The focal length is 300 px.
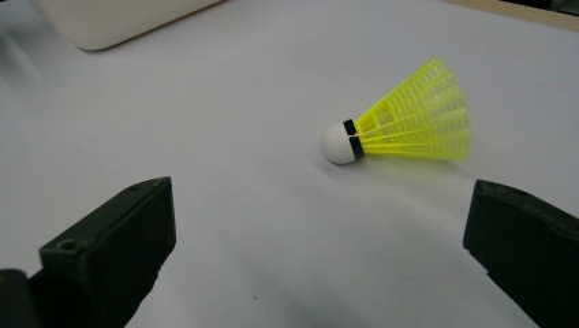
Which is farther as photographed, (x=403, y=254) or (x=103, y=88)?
(x=103, y=88)

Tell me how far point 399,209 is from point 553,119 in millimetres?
138

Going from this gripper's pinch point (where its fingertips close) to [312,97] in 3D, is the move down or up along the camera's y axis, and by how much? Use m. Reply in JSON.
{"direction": "up", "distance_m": 0.061}

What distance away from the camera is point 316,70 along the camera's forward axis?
271 mm

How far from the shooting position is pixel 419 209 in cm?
16.9

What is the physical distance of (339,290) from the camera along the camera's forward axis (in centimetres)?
14.5

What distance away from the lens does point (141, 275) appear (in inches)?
2.88

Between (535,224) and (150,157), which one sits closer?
(535,224)

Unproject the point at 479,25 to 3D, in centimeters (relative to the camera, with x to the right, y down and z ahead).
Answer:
(19.6, -14.2, 30.3)

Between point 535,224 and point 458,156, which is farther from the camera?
point 458,156

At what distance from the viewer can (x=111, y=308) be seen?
6.2 cm

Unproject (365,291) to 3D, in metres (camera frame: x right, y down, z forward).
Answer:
(0.037, 0.062, 0.143)

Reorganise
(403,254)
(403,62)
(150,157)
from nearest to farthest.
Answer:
(403,254) < (150,157) < (403,62)

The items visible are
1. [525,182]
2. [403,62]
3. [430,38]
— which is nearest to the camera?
[525,182]

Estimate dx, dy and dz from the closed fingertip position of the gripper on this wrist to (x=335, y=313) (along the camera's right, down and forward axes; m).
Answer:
(0.013, 0.064, 0.026)

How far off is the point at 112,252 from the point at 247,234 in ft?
0.361

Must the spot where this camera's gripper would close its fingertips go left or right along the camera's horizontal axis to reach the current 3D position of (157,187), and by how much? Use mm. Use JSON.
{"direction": "left", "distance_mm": 45}

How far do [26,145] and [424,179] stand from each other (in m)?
0.300

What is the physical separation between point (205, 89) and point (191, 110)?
0.029m

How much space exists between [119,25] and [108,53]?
3.3cm

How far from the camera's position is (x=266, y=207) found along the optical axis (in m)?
0.180

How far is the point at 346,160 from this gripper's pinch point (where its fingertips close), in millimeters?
80

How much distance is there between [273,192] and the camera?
18.7cm

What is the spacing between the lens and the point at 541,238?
0.217 ft

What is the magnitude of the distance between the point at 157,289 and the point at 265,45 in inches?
9.76

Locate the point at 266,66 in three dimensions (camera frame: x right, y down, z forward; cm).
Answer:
(-2.1, -9.3, 28.2)

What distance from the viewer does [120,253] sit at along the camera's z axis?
2.57 inches
